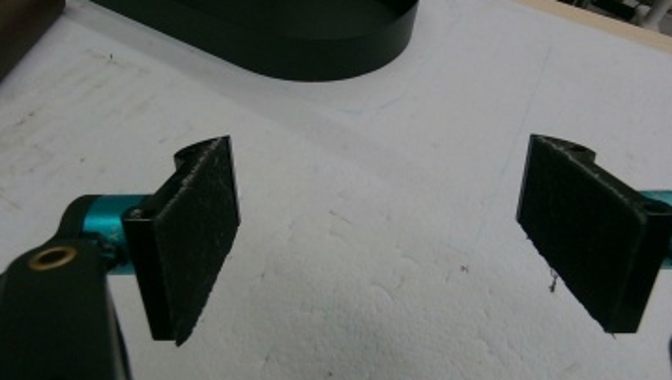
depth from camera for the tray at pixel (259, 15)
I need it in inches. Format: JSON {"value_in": 11.4}
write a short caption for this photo an open gripper waits above a worn white tabletop.
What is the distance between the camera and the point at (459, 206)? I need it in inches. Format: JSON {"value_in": 7.7}
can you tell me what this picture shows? a robot gripper's two dark padded jaws are held open over a scuffed white surface, with a dark, round-ended object beyond them.
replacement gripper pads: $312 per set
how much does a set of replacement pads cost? a set costs $312.
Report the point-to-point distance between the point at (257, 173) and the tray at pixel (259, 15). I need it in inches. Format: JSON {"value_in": 5.8}
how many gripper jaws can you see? two jaws
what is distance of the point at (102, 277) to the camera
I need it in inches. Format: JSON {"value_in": 2.5}
